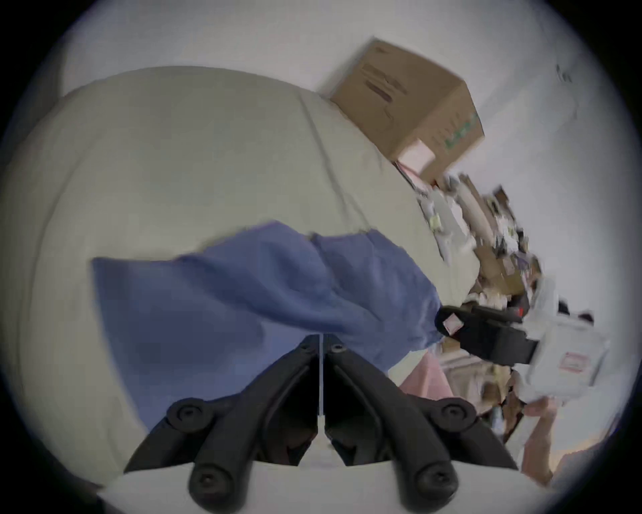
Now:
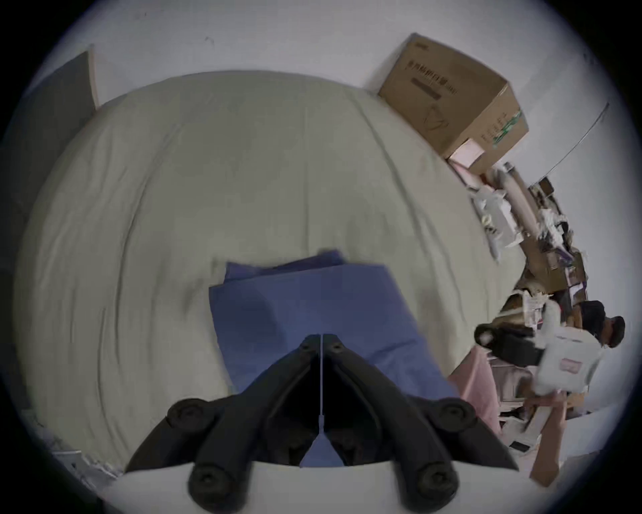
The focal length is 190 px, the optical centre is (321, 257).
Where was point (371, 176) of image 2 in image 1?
[298, 167]
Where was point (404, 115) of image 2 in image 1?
[354, 120]
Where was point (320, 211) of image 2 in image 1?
[225, 198]
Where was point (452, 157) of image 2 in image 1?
[400, 159]
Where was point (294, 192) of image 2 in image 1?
[200, 179]
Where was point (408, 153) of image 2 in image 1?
[349, 151]
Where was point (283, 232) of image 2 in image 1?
[177, 219]
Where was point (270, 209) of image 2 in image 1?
[170, 196]
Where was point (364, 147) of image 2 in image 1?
[298, 140]
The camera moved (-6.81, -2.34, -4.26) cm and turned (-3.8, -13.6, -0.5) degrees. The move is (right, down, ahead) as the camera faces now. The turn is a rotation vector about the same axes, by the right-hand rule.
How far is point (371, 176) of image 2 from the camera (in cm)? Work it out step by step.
Same point in image 1: (298, 167)
Lens distortion: too large to triangulate
Depth by eye: about 36.1 cm
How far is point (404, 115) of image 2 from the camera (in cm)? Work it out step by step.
Same point in image 1: (354, 120)
Lens distortion: too large to triangulate
Depth by eye: about 72.6 cm
